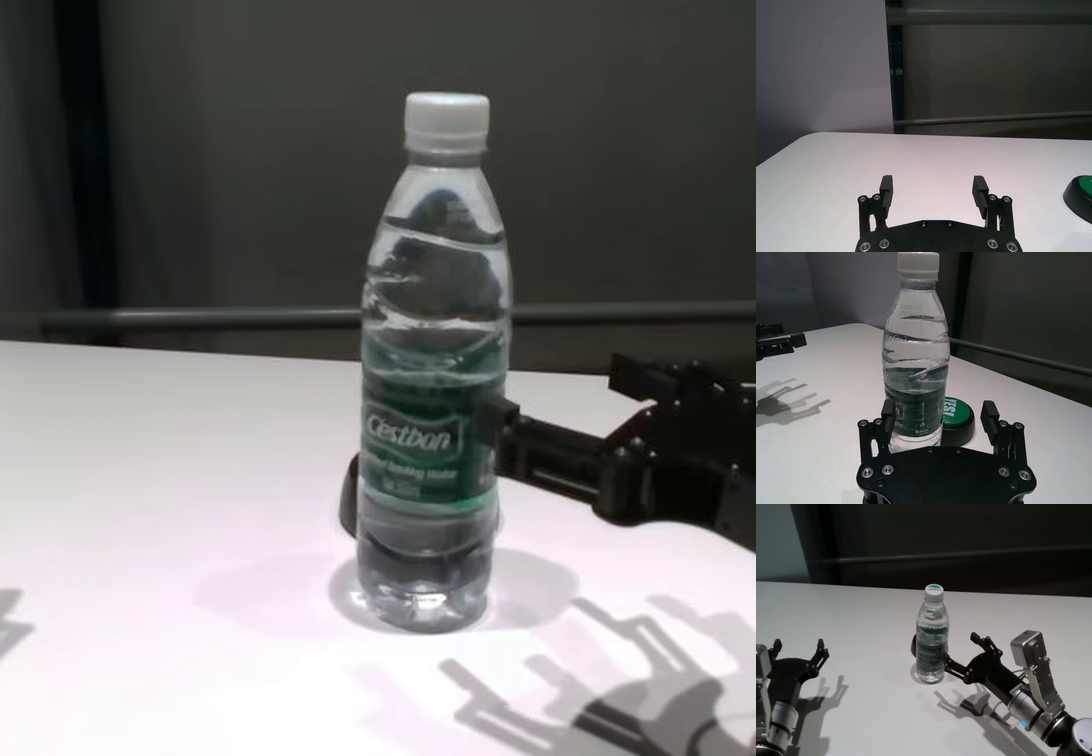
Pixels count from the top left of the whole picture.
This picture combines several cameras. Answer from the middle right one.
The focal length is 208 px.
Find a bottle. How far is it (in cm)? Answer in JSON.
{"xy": [916, 357], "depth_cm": 16.8}
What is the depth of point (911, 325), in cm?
16.3
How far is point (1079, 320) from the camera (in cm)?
72.0
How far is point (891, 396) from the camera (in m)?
0.187
